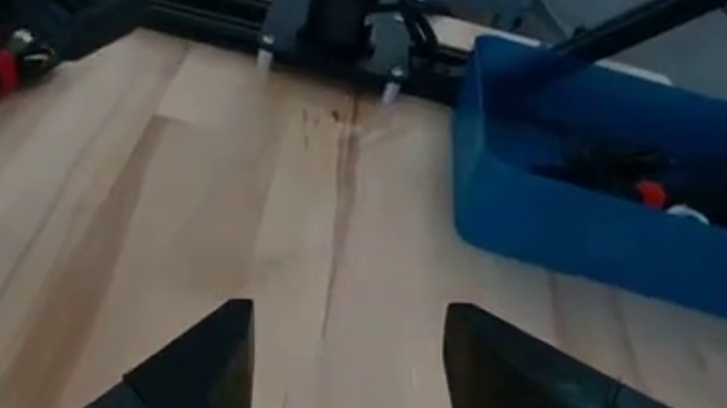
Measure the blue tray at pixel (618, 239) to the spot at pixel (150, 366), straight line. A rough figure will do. 38 cm
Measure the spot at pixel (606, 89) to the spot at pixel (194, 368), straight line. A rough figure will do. 52 cm
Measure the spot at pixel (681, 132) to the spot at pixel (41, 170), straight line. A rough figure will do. 48 cm
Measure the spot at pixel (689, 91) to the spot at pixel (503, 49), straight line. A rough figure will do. 15 cm
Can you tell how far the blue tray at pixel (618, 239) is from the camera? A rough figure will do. 41 cm
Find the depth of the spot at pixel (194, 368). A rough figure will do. 8 cm
